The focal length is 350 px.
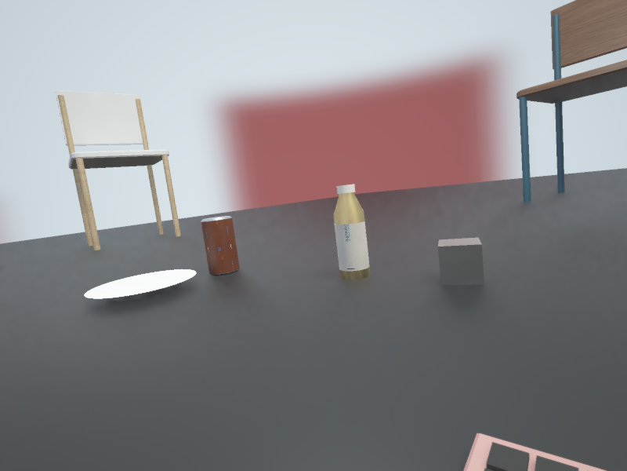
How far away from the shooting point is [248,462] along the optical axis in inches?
8.11

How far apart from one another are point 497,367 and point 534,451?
107 mm

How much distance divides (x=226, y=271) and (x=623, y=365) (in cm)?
63.5

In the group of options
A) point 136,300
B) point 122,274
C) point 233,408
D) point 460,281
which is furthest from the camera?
point 122,274

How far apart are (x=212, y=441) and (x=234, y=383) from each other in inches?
2.75

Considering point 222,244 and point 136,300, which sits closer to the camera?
point 136,300

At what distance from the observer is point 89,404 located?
0.957 feet

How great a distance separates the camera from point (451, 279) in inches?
19.28

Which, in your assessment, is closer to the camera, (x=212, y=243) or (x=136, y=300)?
(x=136, y=300)

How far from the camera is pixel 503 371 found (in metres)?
0.27

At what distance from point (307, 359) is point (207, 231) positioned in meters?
0.48

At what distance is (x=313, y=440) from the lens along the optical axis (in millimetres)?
218

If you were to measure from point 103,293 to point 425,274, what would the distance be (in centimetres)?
59.1

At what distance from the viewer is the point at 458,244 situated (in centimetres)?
48.7

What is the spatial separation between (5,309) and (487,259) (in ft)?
2.97

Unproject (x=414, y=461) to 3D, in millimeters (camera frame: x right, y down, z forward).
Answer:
(56, 124, 192)

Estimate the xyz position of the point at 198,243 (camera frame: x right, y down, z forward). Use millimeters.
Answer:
(-463, 33, 1406)

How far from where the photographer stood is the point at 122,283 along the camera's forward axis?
0.72m

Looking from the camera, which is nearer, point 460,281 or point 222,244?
point 460,281

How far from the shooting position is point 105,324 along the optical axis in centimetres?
50.2

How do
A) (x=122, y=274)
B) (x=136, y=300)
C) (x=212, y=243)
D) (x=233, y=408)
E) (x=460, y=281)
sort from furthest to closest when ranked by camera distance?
(x=122, y=274), (x=212, y=243), (x=136, y=300), (x=460, y=281), (x=233, y=408)

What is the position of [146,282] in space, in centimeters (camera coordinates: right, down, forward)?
(-35.3, 10.0, 73.7)

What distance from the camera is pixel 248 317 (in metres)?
0.46
